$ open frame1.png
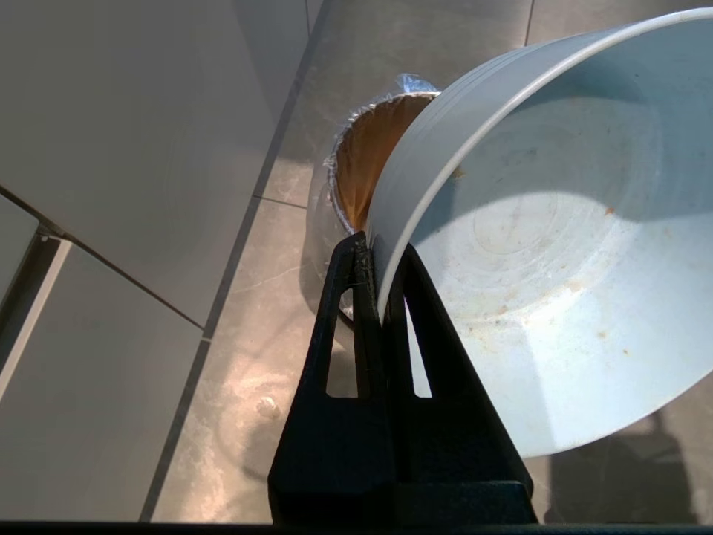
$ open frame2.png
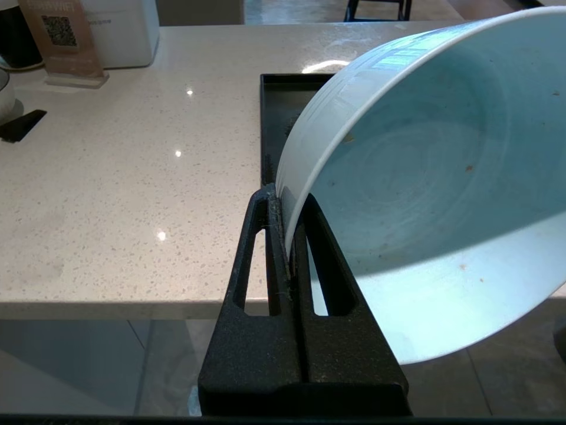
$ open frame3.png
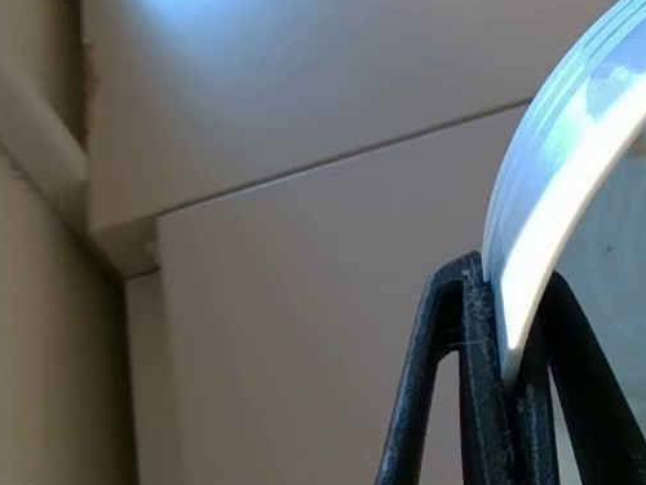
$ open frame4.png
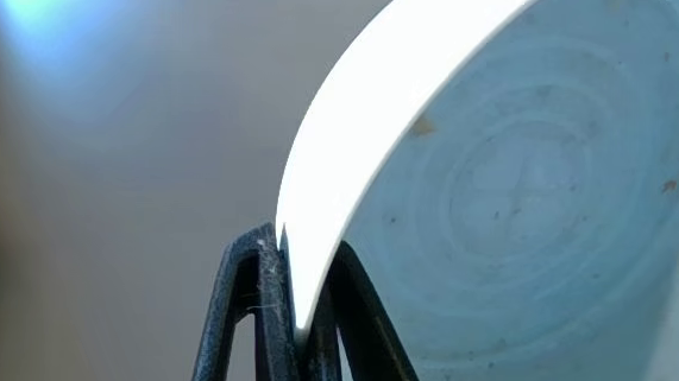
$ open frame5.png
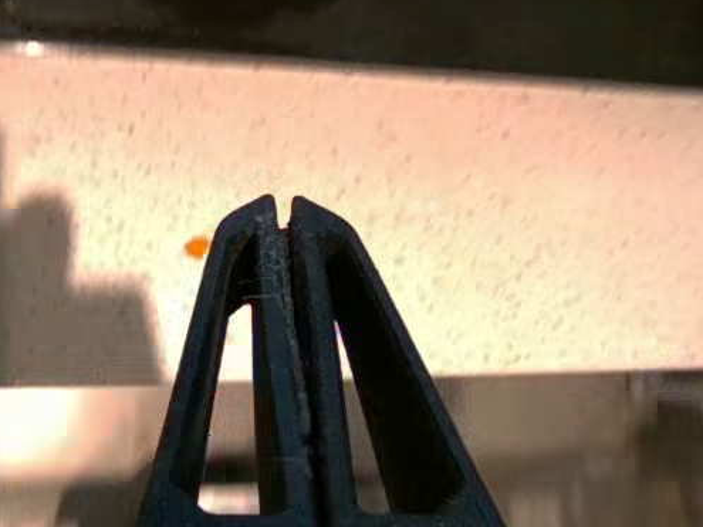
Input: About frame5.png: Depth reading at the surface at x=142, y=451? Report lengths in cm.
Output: 116.2 centimetres.
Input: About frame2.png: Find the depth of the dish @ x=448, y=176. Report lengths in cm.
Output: 21.4 centimetres.
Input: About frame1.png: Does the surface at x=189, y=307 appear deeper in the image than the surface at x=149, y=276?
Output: Yep.
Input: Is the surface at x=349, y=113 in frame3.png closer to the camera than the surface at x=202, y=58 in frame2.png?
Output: Yep.
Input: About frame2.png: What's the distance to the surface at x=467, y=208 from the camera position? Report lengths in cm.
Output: 21.8 centimetres.
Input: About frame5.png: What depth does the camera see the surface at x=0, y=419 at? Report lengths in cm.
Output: 109.6 centimetres.
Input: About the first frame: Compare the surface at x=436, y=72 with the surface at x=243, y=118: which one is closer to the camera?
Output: The surface at x=243, y=118.
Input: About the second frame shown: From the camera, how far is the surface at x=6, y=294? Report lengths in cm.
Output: 33.5 centimetres.
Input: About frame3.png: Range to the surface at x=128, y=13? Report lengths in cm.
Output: 53.5 centimetres.
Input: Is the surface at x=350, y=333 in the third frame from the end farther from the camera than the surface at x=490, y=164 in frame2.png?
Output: Yep.
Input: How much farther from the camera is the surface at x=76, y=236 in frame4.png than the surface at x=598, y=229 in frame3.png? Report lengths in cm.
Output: 24.6 centimetres.
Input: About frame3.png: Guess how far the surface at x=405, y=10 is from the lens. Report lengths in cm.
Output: 48.5 centimetres.
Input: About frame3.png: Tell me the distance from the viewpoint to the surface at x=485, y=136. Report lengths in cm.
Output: 41.0 centimetres.
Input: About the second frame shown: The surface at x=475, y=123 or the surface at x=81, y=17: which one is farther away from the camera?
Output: The surface at x=81, y=17.
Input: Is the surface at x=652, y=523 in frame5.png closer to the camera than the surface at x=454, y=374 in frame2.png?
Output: Nope.
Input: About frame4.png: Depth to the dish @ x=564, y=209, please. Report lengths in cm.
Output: 18.0 centimetres.
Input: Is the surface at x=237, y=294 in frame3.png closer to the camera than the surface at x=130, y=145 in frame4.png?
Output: Yep.
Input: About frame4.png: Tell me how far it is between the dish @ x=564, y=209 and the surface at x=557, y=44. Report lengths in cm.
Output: 4.1 centimetres.
